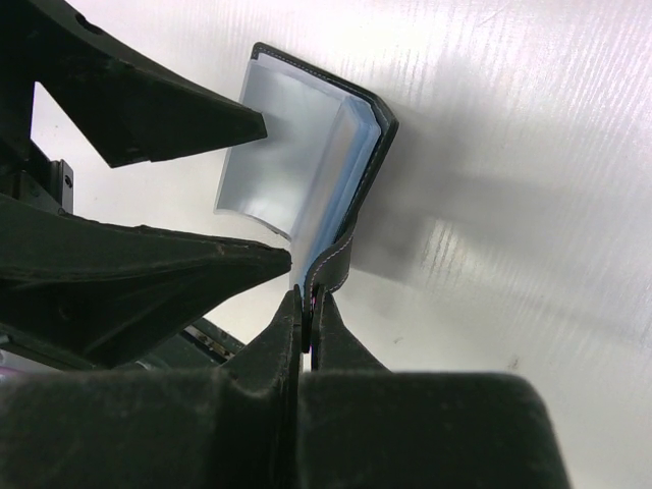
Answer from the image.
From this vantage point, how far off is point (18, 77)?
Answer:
5.6 in
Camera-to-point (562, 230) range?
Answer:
6.7 in
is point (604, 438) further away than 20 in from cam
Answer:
Nope
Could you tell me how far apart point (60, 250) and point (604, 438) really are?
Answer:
8.9 in
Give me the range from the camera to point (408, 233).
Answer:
8.4 in
